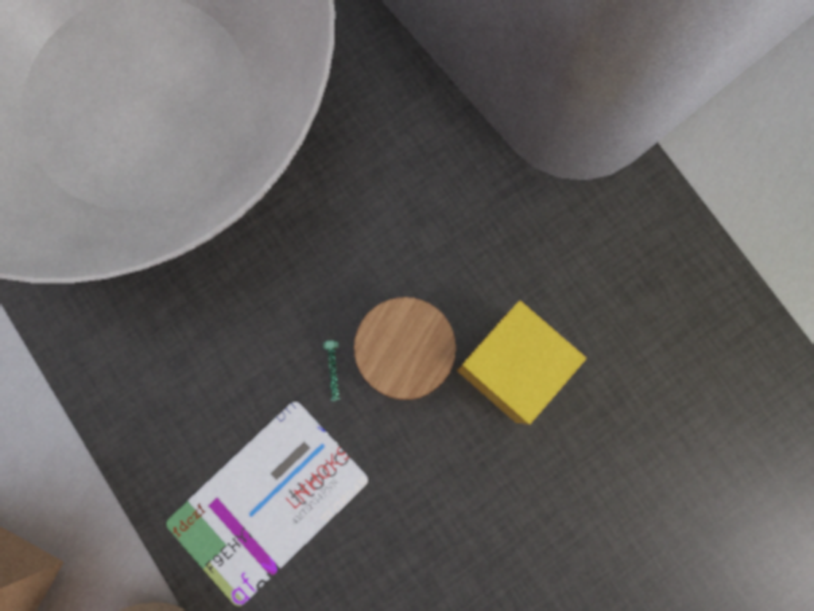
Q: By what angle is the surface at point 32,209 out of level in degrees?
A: 48
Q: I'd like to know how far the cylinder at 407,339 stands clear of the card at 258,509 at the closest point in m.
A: 0.032
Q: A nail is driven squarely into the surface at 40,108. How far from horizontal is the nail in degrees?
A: 90
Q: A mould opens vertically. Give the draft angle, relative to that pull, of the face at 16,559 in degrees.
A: 0
